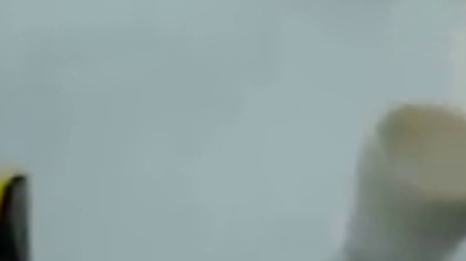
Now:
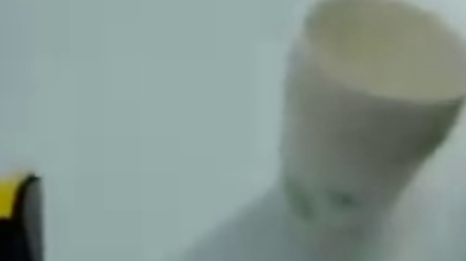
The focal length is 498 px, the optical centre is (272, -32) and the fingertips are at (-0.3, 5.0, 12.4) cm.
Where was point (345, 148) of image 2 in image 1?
[400, 225]
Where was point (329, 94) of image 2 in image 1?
[391, 187]
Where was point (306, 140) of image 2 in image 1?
[370, 220]
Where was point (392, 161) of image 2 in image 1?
[439, 237]
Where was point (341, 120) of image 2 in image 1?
[398, 204]
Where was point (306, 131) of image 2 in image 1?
[371, 213]
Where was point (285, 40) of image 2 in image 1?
[357, 137]
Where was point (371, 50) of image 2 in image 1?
[426, 152]
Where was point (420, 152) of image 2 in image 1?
[460, 231]
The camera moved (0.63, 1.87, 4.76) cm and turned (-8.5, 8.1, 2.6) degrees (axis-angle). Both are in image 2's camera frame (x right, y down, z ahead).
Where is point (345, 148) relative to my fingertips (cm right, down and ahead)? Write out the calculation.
In image 1: (400, 225)
Lens distortion: too large to triangulate
Depth by eye ≈ 17.5 cm
Right of the camera ≈ 2.7 cm
Down from the camera ≈ 6.7 cm
Offset = (right, down, depth) - fingertips = (2.7, 6.7, 17.5) - (-0.3, 5.0, 12.4) = (3.0, 1.7, 5.1) cm
Would closing now pinch that exact spot? no
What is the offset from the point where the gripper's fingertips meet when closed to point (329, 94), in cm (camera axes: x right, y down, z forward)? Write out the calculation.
In image 1: (391, 187)
Lens distortion: too large to triangulate
Depth by eye ≈ 17.1 cm
Right of the camera = (x - centre x) × depth / focal length = (329 - 272) × 17.1 / 498 = 2.0 cm
Down from the camera = (y - centre y) × depth / focal length = (94 - (-32)) × 17.1 / 498 = 4.3 cm
Offset = (right, down, depth) - fingertips = (2.0, 4.3, 17.1) - (-0.3, 5.0, 12.4) = (2.3, -0.7, 4.7) cm
Would closing now pinch that exact spot? no
